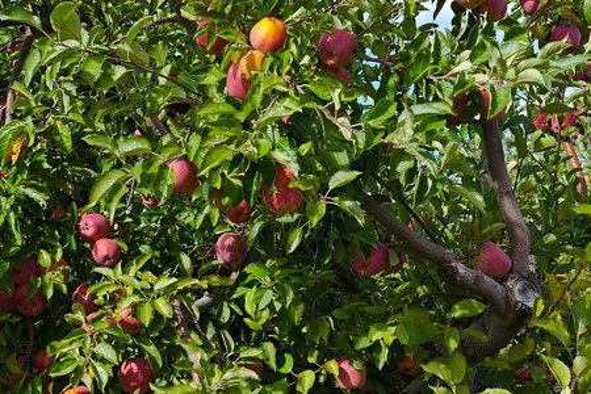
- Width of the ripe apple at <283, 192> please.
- 0.07 metres
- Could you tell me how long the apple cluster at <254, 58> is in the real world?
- 0.14 metres
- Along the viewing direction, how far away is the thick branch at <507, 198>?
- 1.68 metres
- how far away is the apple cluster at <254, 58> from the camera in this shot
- 1.44 metres
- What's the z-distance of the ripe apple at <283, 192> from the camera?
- 1.44 metres
